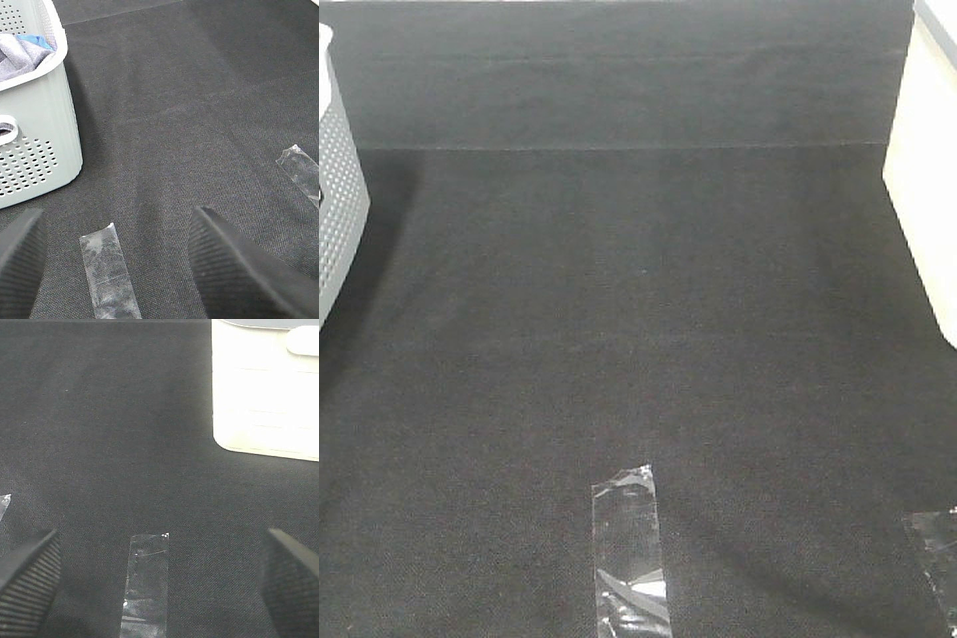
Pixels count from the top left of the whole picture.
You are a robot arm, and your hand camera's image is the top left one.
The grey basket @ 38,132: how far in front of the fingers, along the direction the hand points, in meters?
0.23 meters
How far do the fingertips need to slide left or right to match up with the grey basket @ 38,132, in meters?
Left by 0.08 meters
